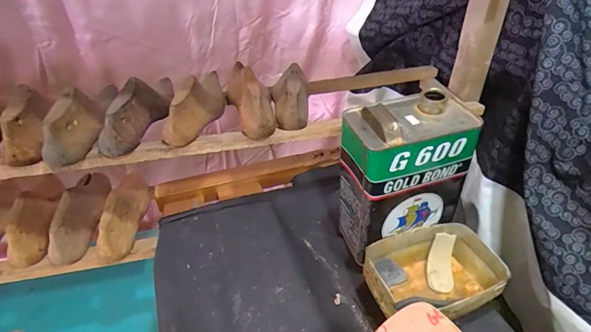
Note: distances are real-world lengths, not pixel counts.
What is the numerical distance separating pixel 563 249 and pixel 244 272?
0.505m

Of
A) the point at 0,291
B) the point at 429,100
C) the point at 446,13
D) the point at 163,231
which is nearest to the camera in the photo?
the point at 429,100

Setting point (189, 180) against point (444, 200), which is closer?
point (444, 200)

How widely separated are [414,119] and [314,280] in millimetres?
293

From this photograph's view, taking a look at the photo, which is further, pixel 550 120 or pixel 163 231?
pixel 163 231

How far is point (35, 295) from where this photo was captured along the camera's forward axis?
2.820 feet

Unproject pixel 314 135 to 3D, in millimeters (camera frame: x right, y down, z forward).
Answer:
(32, -50, 615)

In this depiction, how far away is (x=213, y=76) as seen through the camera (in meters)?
0.724

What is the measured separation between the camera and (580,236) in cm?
57.0

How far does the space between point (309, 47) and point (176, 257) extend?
28.02 inches

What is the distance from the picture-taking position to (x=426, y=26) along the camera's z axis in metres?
0.802

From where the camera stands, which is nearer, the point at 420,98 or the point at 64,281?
the point at 420,98

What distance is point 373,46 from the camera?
3.011 ft

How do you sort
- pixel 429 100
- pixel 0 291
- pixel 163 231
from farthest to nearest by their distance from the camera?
pixel 0 291, pixel 163 231, pixel 429 100

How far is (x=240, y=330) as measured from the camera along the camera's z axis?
1.697 ft

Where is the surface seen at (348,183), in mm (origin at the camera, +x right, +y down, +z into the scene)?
(82, 27, 570)

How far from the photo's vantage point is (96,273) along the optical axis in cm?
90.0

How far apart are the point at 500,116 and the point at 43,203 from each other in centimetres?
88.3

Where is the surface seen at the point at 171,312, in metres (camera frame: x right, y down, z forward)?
(-0.179, 0.212, 0.533)

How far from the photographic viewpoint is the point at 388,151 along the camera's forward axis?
1.519ft

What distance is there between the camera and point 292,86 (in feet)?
1.908

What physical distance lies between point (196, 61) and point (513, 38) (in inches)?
27.99

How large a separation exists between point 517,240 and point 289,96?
1.824 feet
